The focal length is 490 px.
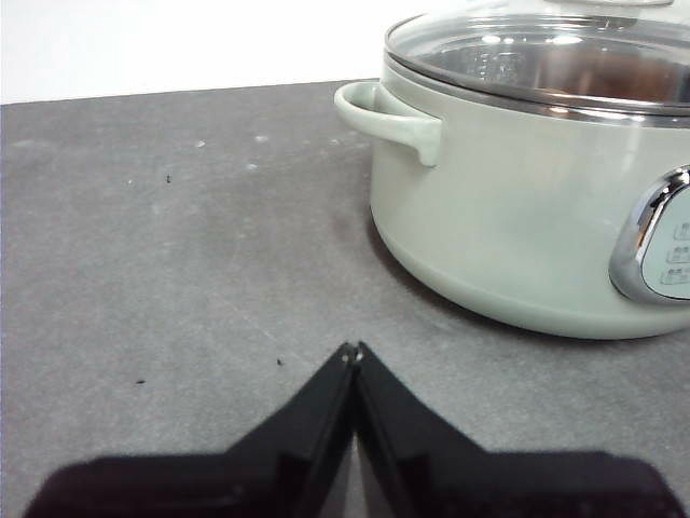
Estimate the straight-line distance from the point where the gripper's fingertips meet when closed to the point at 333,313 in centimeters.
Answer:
17.0

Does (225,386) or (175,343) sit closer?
(225,386)

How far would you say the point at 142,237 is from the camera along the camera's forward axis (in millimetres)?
372

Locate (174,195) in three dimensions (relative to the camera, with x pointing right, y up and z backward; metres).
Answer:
(-0.156, 0.056, -0.429)

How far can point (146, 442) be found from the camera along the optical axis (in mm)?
230

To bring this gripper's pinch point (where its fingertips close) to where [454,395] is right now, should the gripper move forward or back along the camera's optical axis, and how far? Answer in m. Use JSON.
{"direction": "forward", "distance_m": 0.119}

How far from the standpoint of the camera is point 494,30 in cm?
36.4

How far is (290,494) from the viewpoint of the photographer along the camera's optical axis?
0.200 feet

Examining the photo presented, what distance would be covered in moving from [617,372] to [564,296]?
0.204ft

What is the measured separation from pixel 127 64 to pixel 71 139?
0.556 feet

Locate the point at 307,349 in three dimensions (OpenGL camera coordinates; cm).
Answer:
(-2.6, -5.0, -27.7)

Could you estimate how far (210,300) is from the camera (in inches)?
12.29

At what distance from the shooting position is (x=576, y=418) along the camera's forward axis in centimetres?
24.0

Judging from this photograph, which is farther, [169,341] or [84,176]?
[84,176]

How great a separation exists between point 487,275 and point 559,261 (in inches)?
1.41

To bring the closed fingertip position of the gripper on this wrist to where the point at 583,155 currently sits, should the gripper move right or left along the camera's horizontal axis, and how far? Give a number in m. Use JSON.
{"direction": "right", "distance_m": 0.095}

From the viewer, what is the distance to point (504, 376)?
0.261 metres

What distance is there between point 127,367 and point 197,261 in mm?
99

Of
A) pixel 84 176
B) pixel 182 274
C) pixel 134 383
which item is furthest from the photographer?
pixel 84 176

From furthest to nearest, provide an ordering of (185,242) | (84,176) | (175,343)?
(84,176) → (185,242) → (175,343)

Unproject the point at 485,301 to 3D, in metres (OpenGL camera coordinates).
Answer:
(0.071, -0.022, -0.264)

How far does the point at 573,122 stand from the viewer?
0.655 feet

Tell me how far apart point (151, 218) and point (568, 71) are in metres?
0.347

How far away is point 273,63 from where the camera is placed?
69.3 centimetres

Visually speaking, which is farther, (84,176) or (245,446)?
(84,176)

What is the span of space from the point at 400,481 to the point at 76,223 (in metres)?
0.394

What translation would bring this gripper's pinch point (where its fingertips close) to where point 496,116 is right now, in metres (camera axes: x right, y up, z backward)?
(0.063, 0.090, -0.082)
